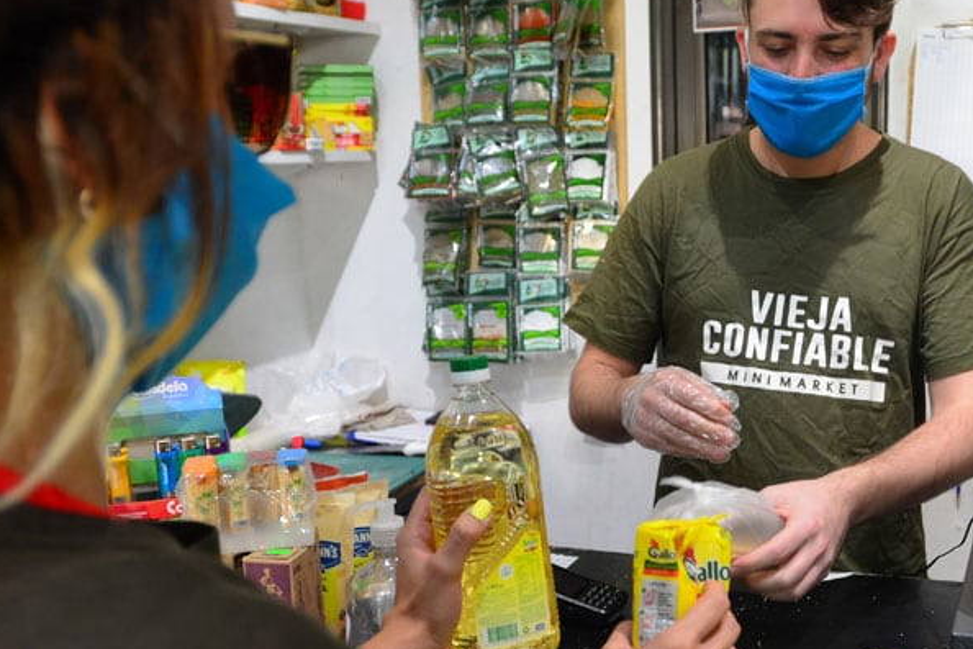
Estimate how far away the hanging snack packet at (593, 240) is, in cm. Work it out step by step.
Opposite edges: (591, 214), (591, 272)
True size ≈ 17.2 cm
Apparent size = 272 − 214 = 58 px
Focal length ≈ 1080 px
Distance from the camera = focal length × true size ÷ apparent size = 1080 × 17.2 ÷ 58 = 320.3 cm
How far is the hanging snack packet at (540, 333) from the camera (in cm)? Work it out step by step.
Opposite edges: (540, 304), (540, 355)
True size ≈ 15.4 cm
Apparent size = 355 − 304 = 51 px
Distance from the camera = focal length × true size ÷ apparent size = 1080 × 15.4 ÷ 51 = 326.1 cm
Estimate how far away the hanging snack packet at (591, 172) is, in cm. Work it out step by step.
Opposite edges: (588, 130), (588, 205)
True size ≈ 22.0 cm
Apparent size = 205 − 130 = 75 px
Distance from the camera = focal length × true size ÷ apparent size = 1080 × 22.0 ÷ 75 = 316.8 cm
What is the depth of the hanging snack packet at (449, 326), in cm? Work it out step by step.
Opposite edges: (447, 299), (447, 361)
True size ≈ 19.1 cm
Apparent size = 361 − 299 = 62 px
Distance from the camera = focal length × true size ÷ apparent size = 1080 × 19.1 ÷ 62 = 332.7 cm
